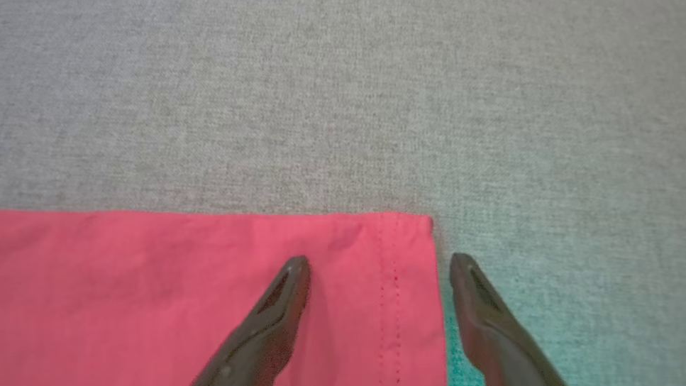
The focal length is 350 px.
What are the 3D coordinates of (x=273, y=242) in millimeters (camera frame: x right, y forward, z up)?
(-22, 111, -16)

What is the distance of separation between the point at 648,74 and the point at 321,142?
0.134 m

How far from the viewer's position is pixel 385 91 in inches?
5.25

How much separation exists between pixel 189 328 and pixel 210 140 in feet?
0.207

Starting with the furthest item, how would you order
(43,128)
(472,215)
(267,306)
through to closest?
(43,128) → (472,215) → (267,306)

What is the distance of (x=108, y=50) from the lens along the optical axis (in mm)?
150

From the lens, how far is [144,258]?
0.110 metres

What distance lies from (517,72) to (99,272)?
6.31 inches

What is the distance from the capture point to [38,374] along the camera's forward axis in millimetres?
99

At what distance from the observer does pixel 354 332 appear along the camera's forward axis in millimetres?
98

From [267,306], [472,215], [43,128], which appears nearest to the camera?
[267,306]

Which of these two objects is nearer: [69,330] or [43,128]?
[69,330]

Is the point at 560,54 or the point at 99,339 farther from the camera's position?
the point at 560,54

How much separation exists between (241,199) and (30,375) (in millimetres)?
79

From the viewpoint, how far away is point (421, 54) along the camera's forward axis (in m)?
0.141

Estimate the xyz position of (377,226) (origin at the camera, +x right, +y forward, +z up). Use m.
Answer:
(0.011, 0.111, -0.011)

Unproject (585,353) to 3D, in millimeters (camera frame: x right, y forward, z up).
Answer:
(73, 93, -48)

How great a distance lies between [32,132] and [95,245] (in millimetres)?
55

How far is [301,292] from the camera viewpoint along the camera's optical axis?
0.309ft

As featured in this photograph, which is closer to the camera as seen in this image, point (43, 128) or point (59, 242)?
point (59, 242)

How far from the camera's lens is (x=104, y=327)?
0.339 feet

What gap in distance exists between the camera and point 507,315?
0.075 metres

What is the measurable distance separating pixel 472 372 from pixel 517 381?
0.037m
